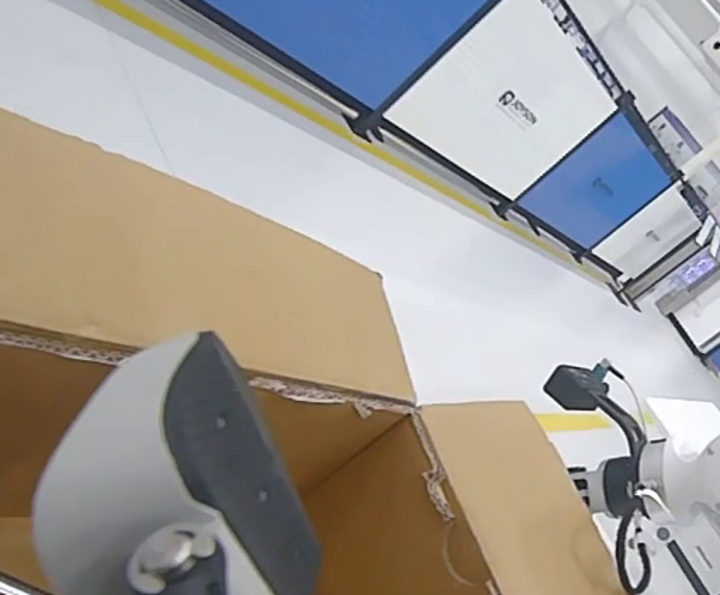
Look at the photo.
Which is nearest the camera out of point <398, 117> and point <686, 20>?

I'd say point <398, 117>.

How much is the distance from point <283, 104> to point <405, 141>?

Estimated: 0.89 metres.

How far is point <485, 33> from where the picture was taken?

3.24 metres.

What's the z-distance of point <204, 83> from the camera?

Depth: 2.56 metres.

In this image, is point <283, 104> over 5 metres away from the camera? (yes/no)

No.

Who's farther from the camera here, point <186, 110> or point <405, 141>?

That would be point <405, 141>.

